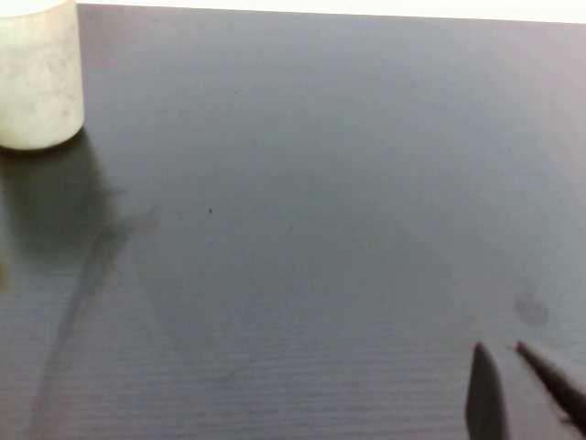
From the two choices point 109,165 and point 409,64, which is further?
point 409,64

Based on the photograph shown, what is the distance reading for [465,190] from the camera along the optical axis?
13.21 inches

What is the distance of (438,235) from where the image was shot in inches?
11.89

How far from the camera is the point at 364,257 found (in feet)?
0.93

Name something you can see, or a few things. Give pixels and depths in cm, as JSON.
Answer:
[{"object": "pale cup", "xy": [36, 79], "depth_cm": 32.9}]

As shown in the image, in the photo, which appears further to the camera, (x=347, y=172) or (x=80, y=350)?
(x=347, y=172)

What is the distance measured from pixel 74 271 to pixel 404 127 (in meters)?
0.24

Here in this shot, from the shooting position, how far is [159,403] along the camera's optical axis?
21.4cm

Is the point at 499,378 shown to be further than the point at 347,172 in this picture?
No

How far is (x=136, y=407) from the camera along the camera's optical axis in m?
0.21

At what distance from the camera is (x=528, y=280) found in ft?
0.92

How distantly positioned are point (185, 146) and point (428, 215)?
0.16 m

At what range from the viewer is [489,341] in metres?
0.25

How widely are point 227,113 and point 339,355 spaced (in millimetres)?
213

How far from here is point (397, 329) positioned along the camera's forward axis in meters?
0.25

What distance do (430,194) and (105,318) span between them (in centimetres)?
19.6

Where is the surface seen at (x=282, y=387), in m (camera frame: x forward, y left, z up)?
(0.223, 0.001, -0.065)

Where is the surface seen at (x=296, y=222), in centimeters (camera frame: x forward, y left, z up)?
(30.3, -0.6, 0.2)
